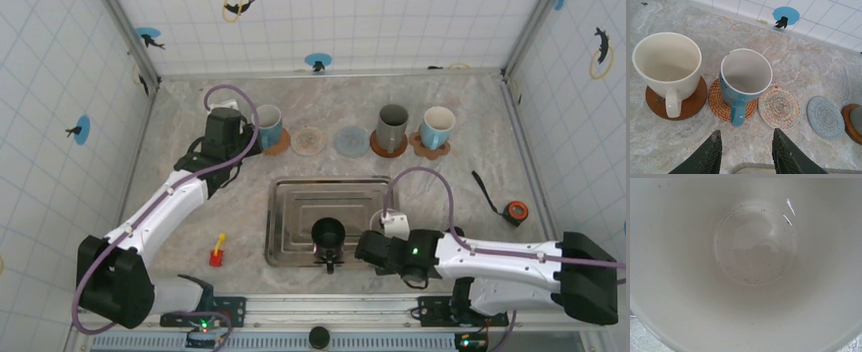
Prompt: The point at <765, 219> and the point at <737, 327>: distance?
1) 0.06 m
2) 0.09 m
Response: 2)

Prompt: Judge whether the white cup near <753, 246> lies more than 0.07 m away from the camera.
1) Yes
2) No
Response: 1)

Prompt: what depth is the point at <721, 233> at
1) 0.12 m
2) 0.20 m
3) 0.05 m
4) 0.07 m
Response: 1)

